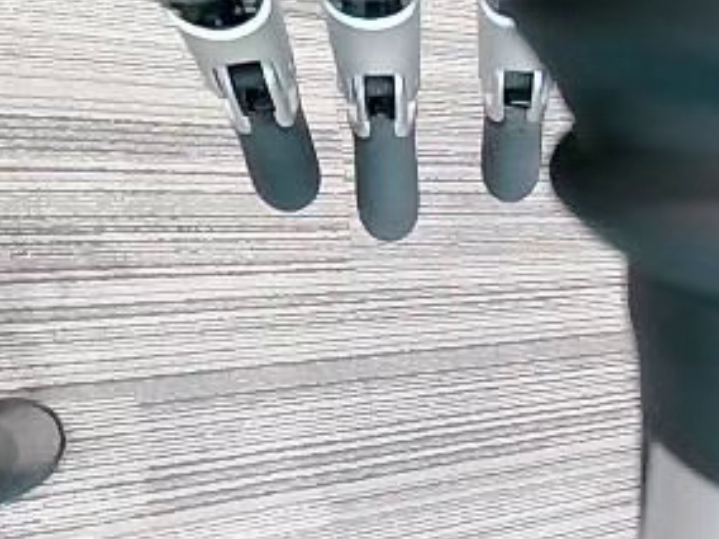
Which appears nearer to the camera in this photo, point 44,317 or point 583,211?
point 583,211

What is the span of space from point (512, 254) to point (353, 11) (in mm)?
487

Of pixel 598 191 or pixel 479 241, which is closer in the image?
pixel 598 191

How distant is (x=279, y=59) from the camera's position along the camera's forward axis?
0.131 metres

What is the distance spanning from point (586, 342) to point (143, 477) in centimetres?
34.5

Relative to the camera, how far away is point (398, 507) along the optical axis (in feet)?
1.732

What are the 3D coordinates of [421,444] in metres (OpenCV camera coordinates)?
(0.045, 0.126, 0.541)

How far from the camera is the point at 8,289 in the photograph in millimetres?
472

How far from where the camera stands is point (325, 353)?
20.74 inches

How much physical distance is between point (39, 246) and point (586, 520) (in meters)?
0.433

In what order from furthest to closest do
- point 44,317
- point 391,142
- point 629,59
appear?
point 44,317
point 391,142
point 629,59

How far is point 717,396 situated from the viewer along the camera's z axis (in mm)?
51

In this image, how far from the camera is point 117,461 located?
474 millimetres

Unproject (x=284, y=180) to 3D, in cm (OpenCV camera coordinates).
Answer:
(-1.4, -1.7, 15.4)

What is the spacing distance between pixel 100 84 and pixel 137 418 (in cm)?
21.2

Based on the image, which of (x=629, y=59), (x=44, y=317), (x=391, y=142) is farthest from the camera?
(x=44, y=317)

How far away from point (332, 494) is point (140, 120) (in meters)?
0.275

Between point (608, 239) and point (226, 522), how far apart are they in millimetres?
478

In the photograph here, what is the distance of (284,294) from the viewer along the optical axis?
52.5cm

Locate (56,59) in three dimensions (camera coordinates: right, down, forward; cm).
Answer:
(-18.5, -12.8, 50.9)

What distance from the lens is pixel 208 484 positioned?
0.489m

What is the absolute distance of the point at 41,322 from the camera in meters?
0.474
